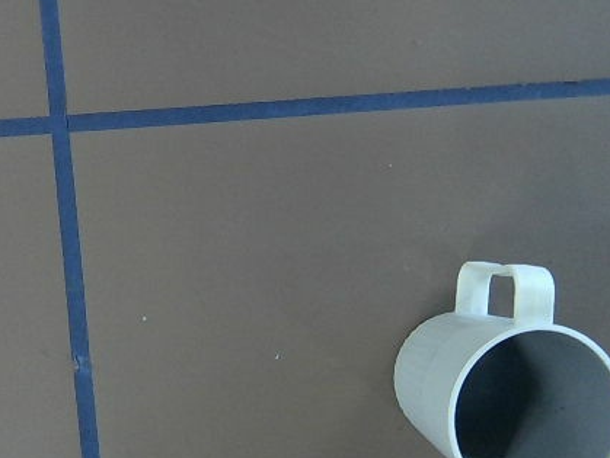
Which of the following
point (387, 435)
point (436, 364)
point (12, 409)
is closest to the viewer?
point (436, 364)

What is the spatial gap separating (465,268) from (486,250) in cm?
2.7

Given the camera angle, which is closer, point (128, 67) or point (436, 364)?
point (436, 364)

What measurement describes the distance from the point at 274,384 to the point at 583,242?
0.656 feet

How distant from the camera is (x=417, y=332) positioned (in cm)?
38.5

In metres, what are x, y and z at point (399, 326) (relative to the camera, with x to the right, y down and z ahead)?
(0.054, 0.056, 0.394)

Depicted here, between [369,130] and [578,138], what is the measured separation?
4.93 inches

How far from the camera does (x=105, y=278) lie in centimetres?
37.1

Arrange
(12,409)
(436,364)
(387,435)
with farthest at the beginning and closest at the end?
(387,435) → (12,409) → (436,364)

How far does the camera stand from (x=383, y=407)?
1.284ft

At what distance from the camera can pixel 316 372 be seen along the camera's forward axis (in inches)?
15.20

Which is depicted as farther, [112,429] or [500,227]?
[500,227]

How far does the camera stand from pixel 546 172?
1.348 ft

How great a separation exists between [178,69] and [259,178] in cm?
7.6

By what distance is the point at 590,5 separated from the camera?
16.47 inches

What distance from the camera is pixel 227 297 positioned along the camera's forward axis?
0.38 metres

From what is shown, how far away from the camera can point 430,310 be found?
1.304 feet

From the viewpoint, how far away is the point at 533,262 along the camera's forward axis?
408 millimetres

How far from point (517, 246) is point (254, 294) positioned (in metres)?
0.16

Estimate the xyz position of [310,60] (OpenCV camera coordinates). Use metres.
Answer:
(0.003, -0.096, 0.392)

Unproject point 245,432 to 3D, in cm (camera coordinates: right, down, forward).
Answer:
(-3.4, 11.6, 37.9)

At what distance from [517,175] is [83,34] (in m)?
0.26
